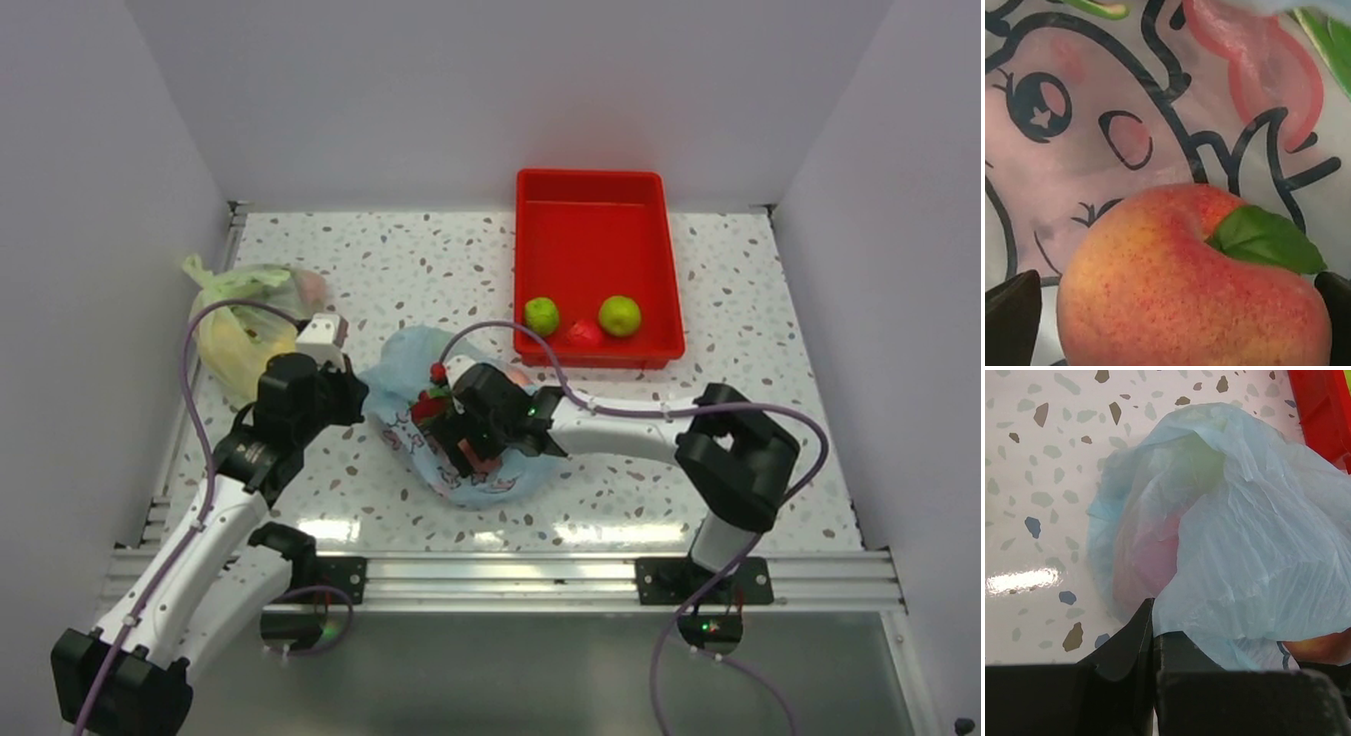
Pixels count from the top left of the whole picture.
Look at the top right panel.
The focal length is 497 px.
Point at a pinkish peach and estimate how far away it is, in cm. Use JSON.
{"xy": [1189, 318], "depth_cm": 11.1}
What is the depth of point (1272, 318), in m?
0.115
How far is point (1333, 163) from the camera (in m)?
0.163
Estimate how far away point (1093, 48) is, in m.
0.161
